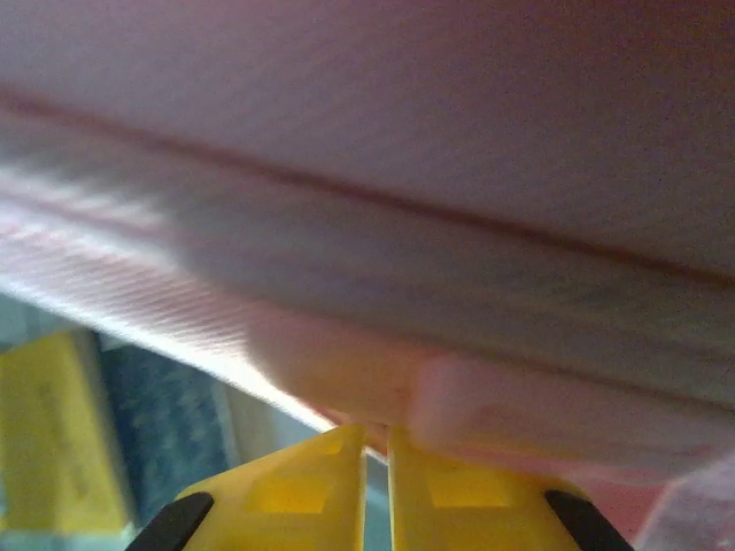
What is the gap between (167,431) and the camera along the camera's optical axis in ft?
0.86

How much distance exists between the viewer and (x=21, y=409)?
0.33 m

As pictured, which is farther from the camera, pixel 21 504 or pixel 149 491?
pixel 21 504

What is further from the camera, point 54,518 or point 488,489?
point 54,518

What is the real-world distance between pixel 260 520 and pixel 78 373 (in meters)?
0.29

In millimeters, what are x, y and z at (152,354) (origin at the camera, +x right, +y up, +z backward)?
(-125, -43, -263)

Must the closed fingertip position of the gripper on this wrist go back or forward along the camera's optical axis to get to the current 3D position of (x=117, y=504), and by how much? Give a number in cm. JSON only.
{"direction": "forward", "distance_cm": 19.6}

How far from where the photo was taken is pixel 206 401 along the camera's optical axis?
243 millimetres

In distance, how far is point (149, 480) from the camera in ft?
0.90

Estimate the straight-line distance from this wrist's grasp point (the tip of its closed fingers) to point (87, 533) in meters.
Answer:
0.32

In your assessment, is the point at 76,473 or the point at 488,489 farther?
the point at 76,473

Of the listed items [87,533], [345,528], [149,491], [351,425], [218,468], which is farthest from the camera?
[87,533]

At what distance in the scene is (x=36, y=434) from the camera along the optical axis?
1.068 ft

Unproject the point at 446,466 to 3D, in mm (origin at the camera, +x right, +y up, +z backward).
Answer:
(12, -29, -72)

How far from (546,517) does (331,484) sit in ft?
0.10

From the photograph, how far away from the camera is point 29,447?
0.33 meters

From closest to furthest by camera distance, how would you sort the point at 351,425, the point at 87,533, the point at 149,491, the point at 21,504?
the point at 351,425, the point at 149,491, the point at 87,533, the point at 21,504

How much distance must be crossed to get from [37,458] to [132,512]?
0.332ft

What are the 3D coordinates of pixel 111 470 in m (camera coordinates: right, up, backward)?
(-0.165, -0.122, -0.290)

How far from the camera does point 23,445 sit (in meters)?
0.34

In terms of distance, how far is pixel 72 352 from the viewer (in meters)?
0.29

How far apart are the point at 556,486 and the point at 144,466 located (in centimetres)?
28.2

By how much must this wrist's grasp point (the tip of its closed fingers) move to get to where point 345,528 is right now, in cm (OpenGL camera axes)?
(-0.5, 0.3, 3.6)

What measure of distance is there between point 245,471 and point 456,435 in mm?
36

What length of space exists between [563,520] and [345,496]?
2.9 centimetres

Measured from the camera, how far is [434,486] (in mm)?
68
